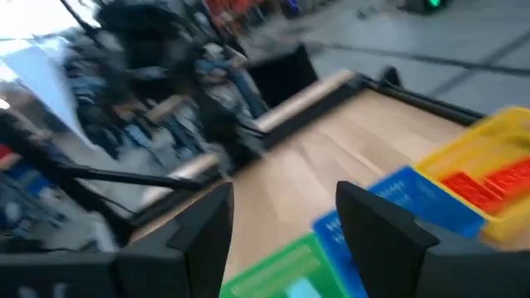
(1) how far do I still have to push forward to be even with the yellow tray at <492, 145>
Give it in inches. A rough figure will do.
Solution: about 9 inches
(2) Based on this wrist cam shot, is the yellow tray at <492, 145> left of where the TCP is now?
Solution: no
